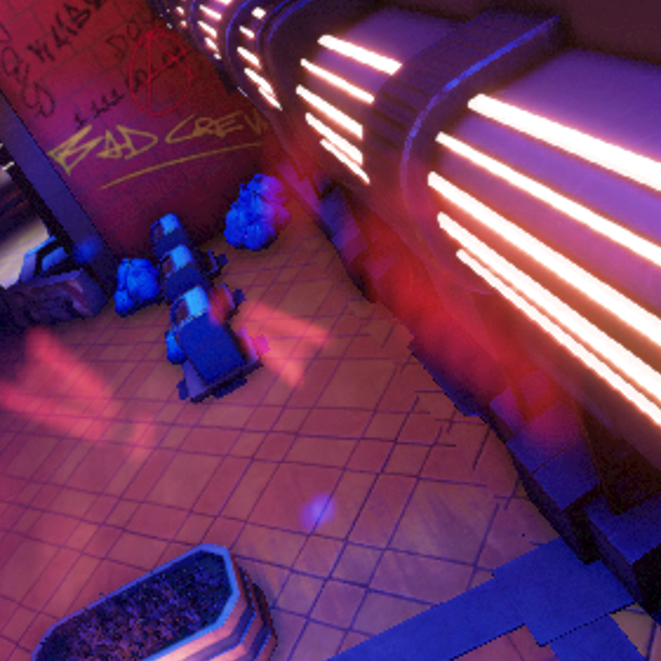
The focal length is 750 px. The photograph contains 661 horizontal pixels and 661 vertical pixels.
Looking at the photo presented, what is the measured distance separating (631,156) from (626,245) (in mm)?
271

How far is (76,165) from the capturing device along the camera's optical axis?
1339 cm

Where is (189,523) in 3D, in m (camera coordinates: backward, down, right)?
(-8.69, 2.30, -1.71)

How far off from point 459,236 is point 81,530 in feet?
27.3

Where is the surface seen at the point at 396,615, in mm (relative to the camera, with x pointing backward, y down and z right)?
(-6747, 2511, 522)

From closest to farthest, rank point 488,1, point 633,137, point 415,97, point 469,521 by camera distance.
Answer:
point 633,137
point 415,97
point 488,1
point 469,521

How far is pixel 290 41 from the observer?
12.7 feet

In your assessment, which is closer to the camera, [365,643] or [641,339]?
[641,339]

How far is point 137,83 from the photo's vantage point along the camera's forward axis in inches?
517

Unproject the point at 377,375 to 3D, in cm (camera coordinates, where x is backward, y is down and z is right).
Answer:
(-944, 56, 49)

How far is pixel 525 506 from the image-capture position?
7.15 m

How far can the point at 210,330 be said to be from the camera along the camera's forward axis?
10.2 m

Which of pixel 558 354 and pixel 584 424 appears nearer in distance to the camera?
pixel 558 354

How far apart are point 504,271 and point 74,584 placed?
799 cm

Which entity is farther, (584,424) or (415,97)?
(584,424)

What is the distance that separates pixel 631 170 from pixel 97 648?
255 inches

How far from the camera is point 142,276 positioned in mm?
13554

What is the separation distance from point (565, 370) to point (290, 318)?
7056mm

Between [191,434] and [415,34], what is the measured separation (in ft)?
24.8

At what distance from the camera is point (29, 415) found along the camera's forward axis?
1246 centimetres

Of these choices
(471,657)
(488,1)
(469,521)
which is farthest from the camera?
(469,521)

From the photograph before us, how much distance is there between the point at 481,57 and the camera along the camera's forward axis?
254 cm

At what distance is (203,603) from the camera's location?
657cm
